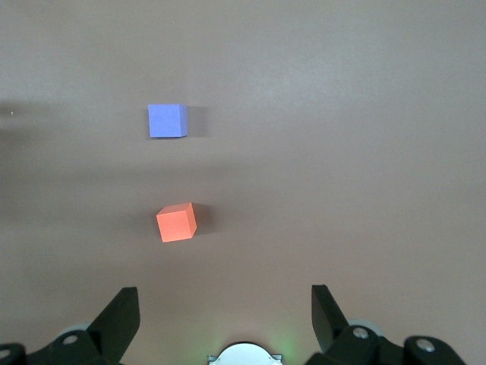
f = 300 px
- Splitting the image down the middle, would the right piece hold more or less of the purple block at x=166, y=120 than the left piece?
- Less
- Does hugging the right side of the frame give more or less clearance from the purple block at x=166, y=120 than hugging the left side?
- More
